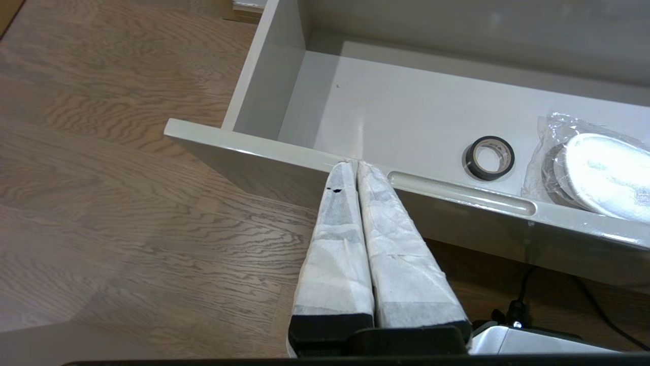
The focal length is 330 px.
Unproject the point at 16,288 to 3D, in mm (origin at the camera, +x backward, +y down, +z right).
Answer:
(-932, 288, -883)

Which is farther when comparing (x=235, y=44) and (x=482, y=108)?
(x=235, y=44)

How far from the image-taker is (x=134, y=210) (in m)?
0.958

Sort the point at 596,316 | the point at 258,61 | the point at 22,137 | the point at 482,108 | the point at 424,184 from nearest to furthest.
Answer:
the point at 424,184 < the point at 258,61 < the point at 482,108 < the point at 596,316 < the point at 22,137

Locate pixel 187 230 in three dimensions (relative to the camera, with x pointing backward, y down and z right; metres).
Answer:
(-0.924, 0.121, -0.391)

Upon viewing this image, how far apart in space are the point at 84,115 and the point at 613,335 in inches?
63.09

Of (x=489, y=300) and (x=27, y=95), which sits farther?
(x=27, y=95)

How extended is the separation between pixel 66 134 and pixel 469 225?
48.87 inches

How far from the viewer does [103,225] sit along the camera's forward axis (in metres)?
0.961

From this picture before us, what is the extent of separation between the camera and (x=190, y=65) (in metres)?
1.077

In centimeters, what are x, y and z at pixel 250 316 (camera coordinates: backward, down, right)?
(-84.7, 33.3, -19.7)

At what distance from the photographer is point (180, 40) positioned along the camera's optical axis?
110.8 centimetres

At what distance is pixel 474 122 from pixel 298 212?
0.527 metres

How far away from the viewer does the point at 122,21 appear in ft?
3.801

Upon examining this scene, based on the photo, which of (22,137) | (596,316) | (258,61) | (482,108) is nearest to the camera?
(258,61)

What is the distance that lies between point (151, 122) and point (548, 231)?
1.085 metres

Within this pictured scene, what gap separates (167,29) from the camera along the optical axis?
112.7cm

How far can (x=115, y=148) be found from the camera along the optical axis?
40.21 inches

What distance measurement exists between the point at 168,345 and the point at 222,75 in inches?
31.47

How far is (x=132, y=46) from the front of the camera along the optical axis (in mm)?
1123

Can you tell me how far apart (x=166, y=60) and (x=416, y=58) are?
898 mm

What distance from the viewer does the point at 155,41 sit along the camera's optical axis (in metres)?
1.118

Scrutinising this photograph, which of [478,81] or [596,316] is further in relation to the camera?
[596,316]
